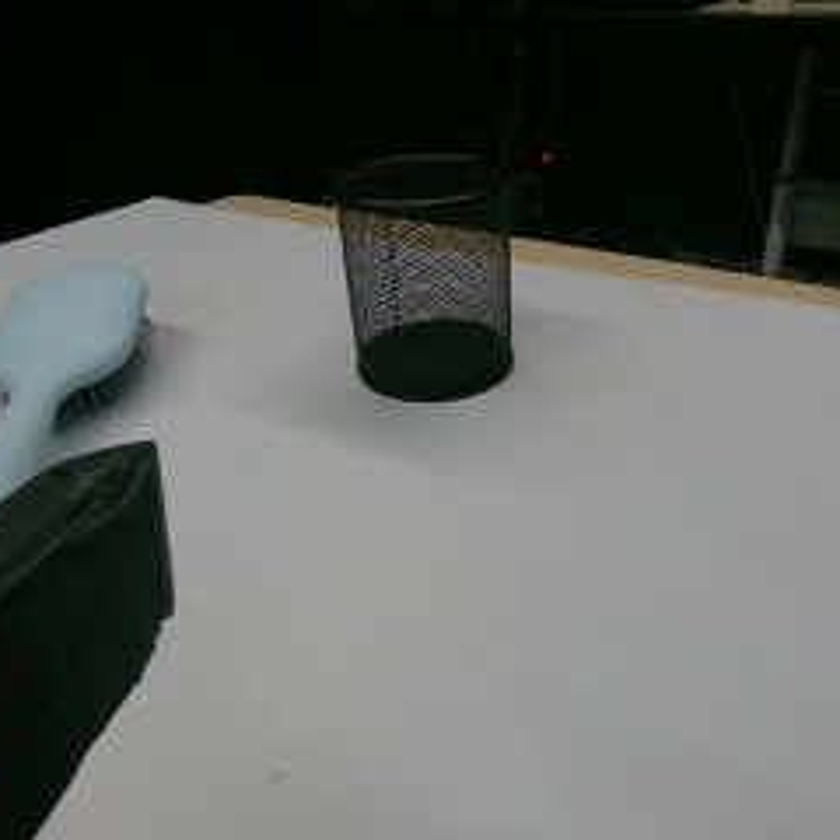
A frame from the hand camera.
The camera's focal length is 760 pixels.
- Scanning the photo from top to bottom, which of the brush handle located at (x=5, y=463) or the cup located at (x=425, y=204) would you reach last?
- the brush handle
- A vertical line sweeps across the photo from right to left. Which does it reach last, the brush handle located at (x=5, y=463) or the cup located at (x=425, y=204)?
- the brush handle
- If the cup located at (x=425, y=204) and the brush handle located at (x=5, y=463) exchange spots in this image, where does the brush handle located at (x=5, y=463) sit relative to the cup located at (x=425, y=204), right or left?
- right
